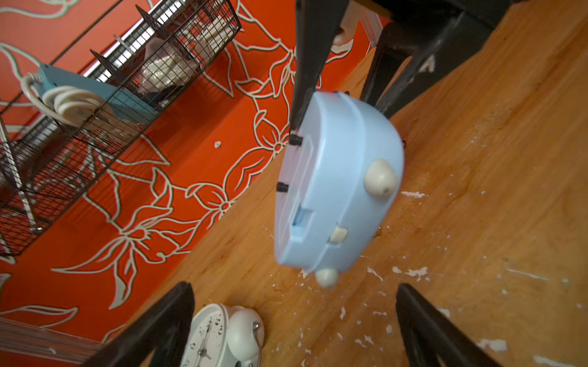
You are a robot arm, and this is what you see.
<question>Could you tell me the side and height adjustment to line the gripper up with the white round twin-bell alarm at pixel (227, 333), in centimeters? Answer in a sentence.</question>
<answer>To face the white round twin-bell alarm at pixel (227, 333) head-on, the hand should translate 7.9 centimeters left and 16.5 centimeters down.</answer>
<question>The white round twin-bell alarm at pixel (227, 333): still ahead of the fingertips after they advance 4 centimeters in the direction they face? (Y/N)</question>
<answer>Y</answer>
